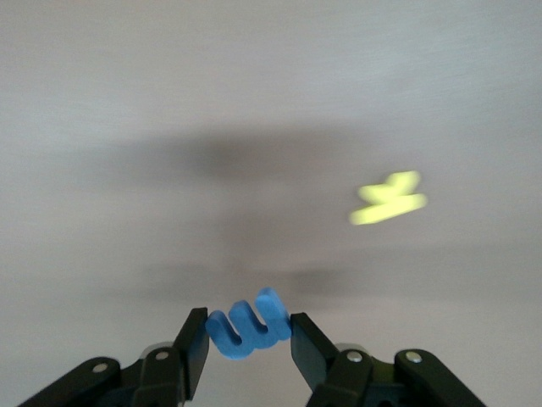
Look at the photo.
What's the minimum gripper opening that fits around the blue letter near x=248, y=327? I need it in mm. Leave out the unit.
23
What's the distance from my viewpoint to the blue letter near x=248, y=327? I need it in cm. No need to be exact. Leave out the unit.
14
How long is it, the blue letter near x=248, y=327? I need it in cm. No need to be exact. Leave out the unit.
3
